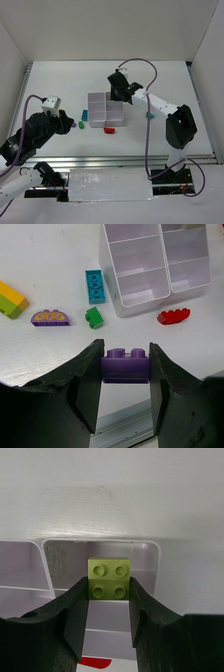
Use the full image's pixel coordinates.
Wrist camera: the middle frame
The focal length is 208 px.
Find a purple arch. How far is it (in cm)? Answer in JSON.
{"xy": [50, 318], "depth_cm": 35.9}
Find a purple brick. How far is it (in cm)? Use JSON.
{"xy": [125, 365], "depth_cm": 13.4}
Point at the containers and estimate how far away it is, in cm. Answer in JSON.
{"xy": [108, 263], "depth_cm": 35.6}
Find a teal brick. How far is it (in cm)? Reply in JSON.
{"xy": [93, 286], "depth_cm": 41.5}
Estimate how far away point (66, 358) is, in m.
0.377
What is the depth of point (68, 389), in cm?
7.0
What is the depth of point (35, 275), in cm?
40.3
